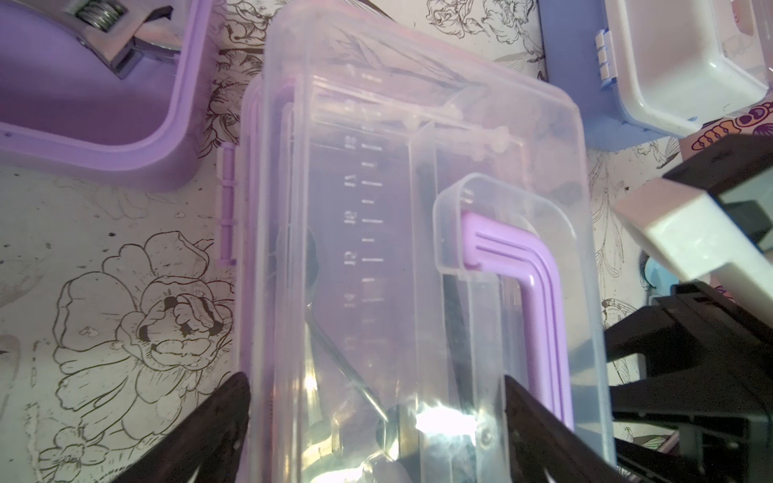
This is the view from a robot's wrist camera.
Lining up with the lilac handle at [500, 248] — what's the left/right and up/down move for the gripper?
47 millimetres right, 38 millimetres up.
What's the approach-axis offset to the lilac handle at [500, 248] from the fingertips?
27 millimetres.
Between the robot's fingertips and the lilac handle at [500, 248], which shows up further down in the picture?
The robot's fingertips.
